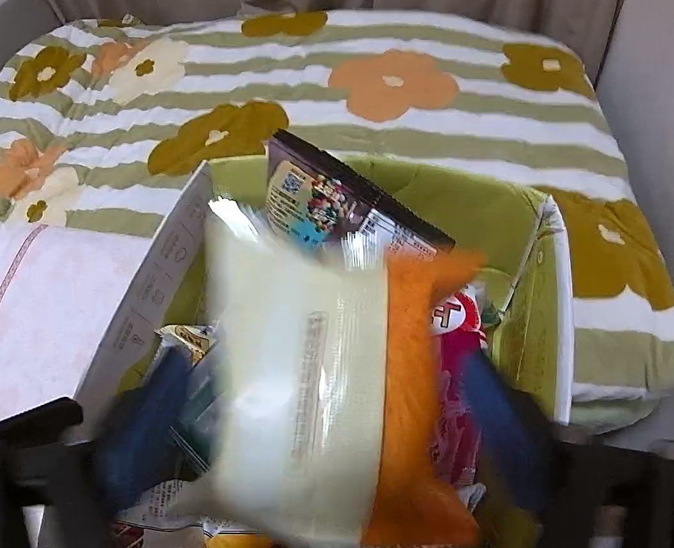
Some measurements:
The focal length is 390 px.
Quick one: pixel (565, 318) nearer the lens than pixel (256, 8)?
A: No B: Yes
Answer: B
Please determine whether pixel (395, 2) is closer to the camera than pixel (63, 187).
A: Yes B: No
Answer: B
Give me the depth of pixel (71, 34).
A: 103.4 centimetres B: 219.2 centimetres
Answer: A
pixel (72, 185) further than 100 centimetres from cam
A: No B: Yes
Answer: A
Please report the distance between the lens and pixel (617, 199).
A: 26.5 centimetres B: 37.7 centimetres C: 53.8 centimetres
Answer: C
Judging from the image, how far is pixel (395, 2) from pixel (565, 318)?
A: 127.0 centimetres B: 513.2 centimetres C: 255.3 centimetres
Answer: A
